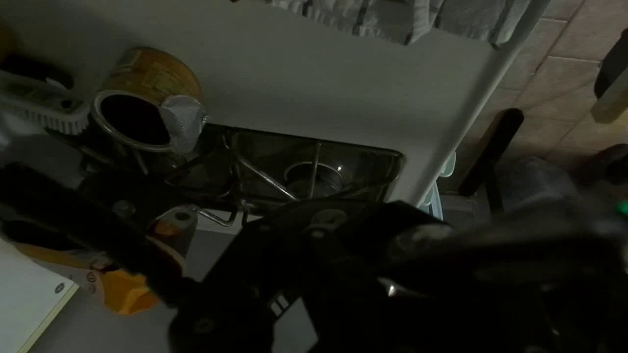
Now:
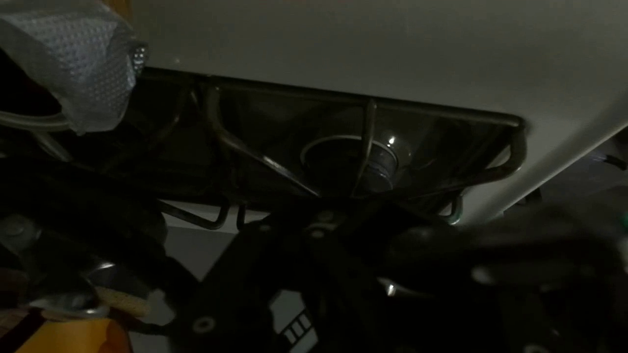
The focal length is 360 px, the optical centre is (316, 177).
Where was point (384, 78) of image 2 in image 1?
[324, 130]
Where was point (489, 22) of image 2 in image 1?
[366, 106]
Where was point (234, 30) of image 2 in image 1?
[248, 106]
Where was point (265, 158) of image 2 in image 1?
[264, 174]
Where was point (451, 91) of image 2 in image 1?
[359, 137]
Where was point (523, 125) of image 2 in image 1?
[400, 155]
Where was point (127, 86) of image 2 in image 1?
[198, 132]
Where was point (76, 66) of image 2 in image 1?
[184, 124]
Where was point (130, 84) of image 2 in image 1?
[199, 131]
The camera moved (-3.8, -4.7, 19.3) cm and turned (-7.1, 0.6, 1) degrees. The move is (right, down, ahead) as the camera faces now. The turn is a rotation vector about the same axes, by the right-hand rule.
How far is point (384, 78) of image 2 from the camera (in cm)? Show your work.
Match in image 1: (324, 130)
Lens distortion: small
Without the rotation = (324, 130) rotated by (7.1, -0.6, -1) degrees = (319, 84)
Disparity in x = 319 - 384 = -65 px
Pixels from centre = 319 - 316 = 3 px
Depth = (focal length × move right - pixels from centre × move ahead) / disparity = (360 × (-3.8) - 3 × 19.3) / (-65) = (-1368 - 57.9) / (-65) = -1425.9 / (-65) = 21.9 cm
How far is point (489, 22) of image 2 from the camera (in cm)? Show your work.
Match in image 1: (366, 106)
Lens distortion: small
Without the rotation = (366, 106) rotated by (7.1, -0.6, -1) degrees = (362, 58)
Disparity in x = 362 - 489 = -127 px
Pixels from centre = 362 - 316 = 46 px
Depth = (focal length × move right - pixels from centre × move ahead) / disparity = (360 × (-3.8) - 46 × 19.3) / (-127) = (-1368 - 887.8) / (-127) = -2255.8 / (-127) = 17.8 cm
